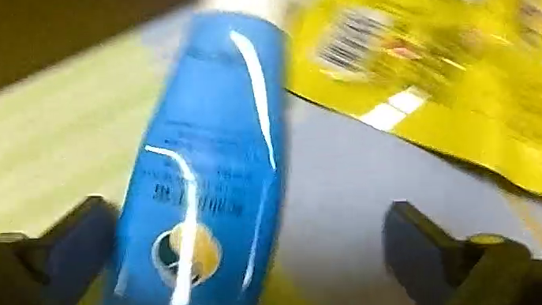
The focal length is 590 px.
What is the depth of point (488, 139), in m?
0.163
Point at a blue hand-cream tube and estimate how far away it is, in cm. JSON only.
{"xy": [199, 216], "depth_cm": 14.0}
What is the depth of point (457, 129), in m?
0.168
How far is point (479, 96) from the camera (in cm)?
16.8
